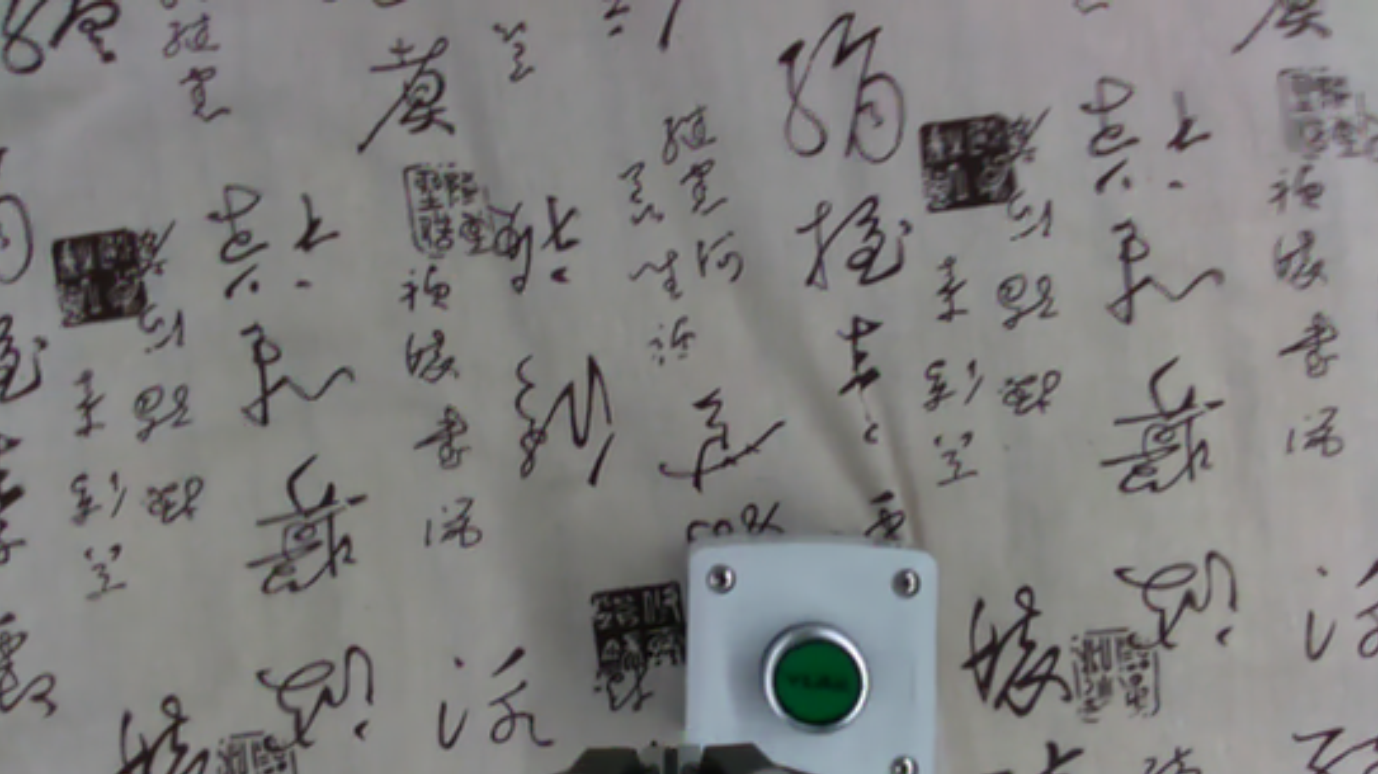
**Question:** How wide do my fingers need to spread to hold the green-button box seen at (818, 686), in centimetres?
**Answer:** Somewhere near 2.5 cm.

**Question:** what depth is the green-button box seen at (818, 686) at
(Unit: centimetres)
**Answer:** Its depth is about 31.1 cm.

